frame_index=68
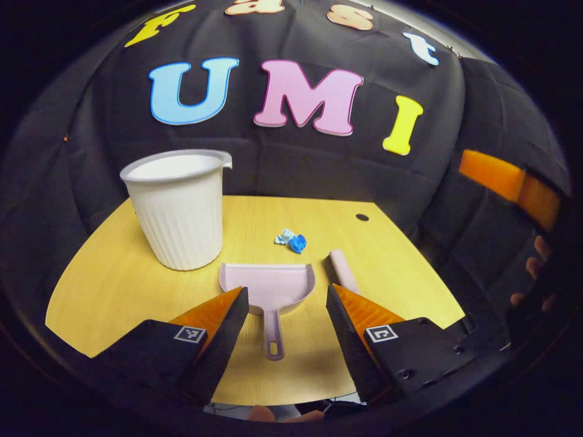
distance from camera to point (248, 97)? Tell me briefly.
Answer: Point (248, 97) sits about 528mm away.
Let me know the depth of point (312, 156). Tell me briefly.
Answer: I'd say 672mm.
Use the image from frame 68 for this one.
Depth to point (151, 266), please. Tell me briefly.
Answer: Around 382mm.
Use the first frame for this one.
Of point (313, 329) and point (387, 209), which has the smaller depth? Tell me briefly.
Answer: I'd say point (313, 329).
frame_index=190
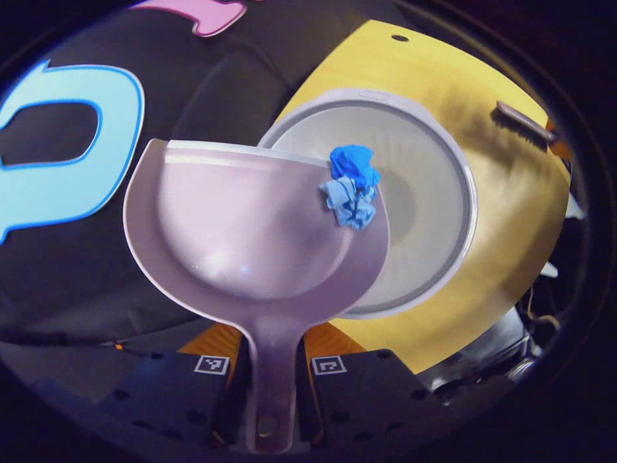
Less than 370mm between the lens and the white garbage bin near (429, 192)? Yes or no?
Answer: Yes.
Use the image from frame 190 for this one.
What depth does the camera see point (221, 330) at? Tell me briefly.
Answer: Roughly 102mm.
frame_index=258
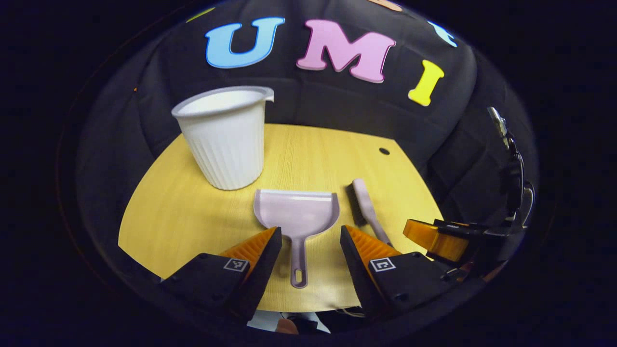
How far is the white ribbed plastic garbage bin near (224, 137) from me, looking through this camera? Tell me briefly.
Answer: Around 263mm.
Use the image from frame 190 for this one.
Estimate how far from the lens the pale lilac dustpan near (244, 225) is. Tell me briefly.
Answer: 153mm from the camera.
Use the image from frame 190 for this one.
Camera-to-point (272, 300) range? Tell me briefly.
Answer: The depth is 143mm.
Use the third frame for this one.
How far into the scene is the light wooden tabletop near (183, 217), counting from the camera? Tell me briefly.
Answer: That's 303mm.
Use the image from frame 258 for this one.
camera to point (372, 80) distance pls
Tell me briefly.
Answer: Maybe 473mm.
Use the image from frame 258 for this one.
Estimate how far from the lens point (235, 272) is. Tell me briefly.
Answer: Estimated at 66mm.
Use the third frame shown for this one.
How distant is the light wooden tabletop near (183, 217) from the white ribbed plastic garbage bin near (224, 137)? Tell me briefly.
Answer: 278mm or so.
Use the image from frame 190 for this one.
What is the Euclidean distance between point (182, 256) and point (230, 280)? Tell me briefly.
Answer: About 41mm.
